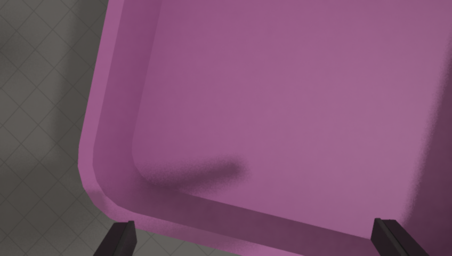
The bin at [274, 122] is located 8.2 centimeters from the end effector's fingertips.
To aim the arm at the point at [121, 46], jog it 6.0 centimeters to the left and 6.0 centimeters up.
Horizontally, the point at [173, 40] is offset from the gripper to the left.
